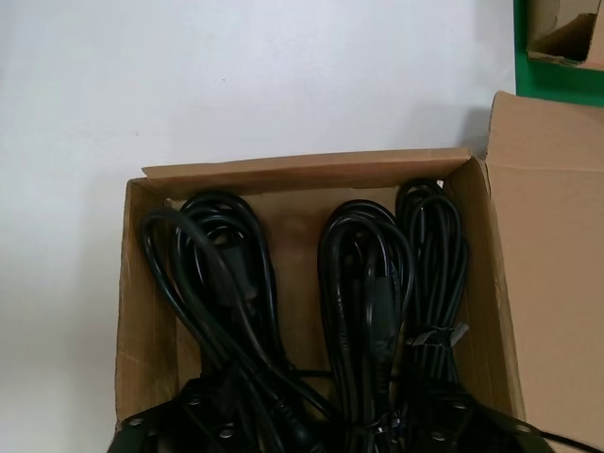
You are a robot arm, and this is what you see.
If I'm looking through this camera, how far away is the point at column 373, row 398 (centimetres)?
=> Around 18.8 centimetres.
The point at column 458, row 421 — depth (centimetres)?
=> Around 10.9 centimetres.
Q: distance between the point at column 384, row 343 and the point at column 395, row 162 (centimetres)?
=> Around 9.5 centimetres.
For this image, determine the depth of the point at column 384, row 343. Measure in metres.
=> Around 0.185 metres.
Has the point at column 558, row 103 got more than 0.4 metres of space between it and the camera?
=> No.
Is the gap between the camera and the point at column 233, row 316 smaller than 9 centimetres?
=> No.
